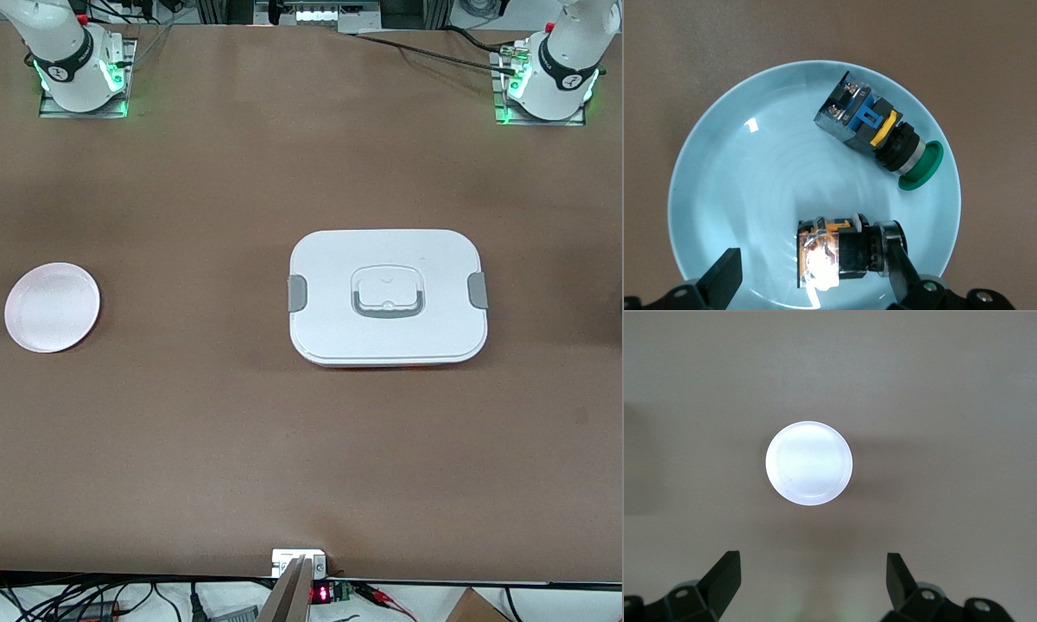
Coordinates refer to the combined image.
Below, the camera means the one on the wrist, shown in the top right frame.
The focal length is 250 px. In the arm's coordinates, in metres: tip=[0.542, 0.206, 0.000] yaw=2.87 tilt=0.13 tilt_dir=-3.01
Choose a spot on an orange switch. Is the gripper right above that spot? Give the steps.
Orange switch: at (840, 254)
Spot straight below the gripper: (817, 252)
Offset right in the picture: about 0.013 m
Offset up in the picture: about 0.006 m
Picture right, in the arm's axes = (cos(yaw), sin(yaw)) = (cos(2.87), sin(2.87)) = (-0.963, 0.268)
Picture up, in the arm's axes = (-sin(yaw), cos(yaw)) = (-0.268, -0.963)
Move = offset right * picture right + offset up * picture up = 0.013 * (-0.963, 0.268) + 0.006 * (-0.268, -0.963) = (-0.014, -0.002) m
Target = tip + move = (0.542, 0.206) + (-0.014, -0.002) = (0.528, 0.204) m
Length of the move = sqrt((-0.014)^2 + (-0.002)^2) = 0.014 m
Lined up (within 0.02 m)? 0.014 < 0.02, so yes
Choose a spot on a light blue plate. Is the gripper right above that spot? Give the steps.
Light blue plate: at (721, 168)
Spot straight below the gripper: (817, 252)
Offset right in the picture: about -0.060 m
Offset up in the picture: about 0.057 m
Picture right, in the arm's axes = (cos(yaw), sin(yaw)) = (cos(2.87), sin(2.87)) = (-0.963, 0.268)
Picture up, in the arm's axes = (-sin(yaw), cos(yaw)) = (-0.268, -0.963)
Move = offset right * picture right + offset up * picture up = -0.060 * (-0.963, 0.268) + 0.057 * (-0.268, -0.963) = (0.043, -0.071) m
Target = tip + move = (0.542, 0.206) + (0.043, -0.071) = (0.585, 0.135) m
Length of the move = sqrt(0.043^2 + (-0.071)^2) = 0.083 m
Lined up (within 0.02 m)? 0.083 >= 0.02, so no
